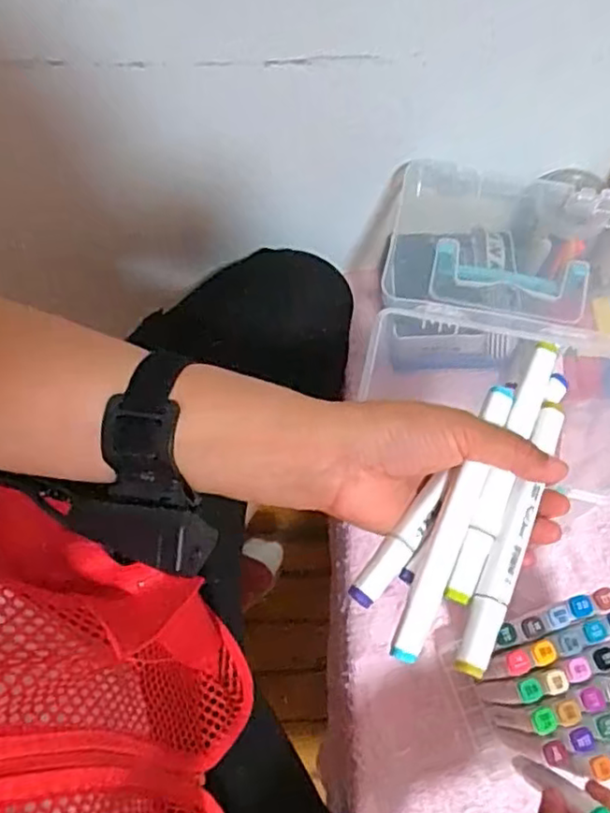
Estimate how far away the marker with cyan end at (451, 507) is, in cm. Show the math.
Edge pixels: (501, 385), (399, 660)
True size: about 15.4 cm
Apparent size = sqrt((501 - 399)^2 + (660 - 385)^2) = 293 px
Focal length: about 630 px
Depth = focal length * true size / apparent size = 630 * 15.4 / 293 = 33.1 cm
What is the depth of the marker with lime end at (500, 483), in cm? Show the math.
Edge pixels: (549, 344), (458, 603)
True size: about 14.9 cm
Apparent size = sqrt((549 - 458)^2 + (603 - 344)^2) = 275 px
Depth = focal length * true size / apparent size = 630 * 14.9 / 275 = 34.1 cm
